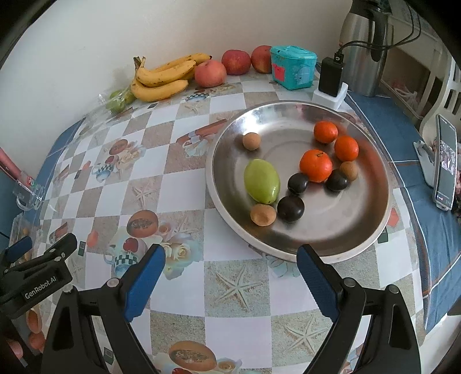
the green mango-shaped fruit at column 261, row 181 physical width (centimeters) = 4
farther of the steel dish at column 288, row 115 and the green mango-shaped fruit at column 261, row 181 = steel dish
the checkered table at column 236, row 322 depth value (centimeters) = 14
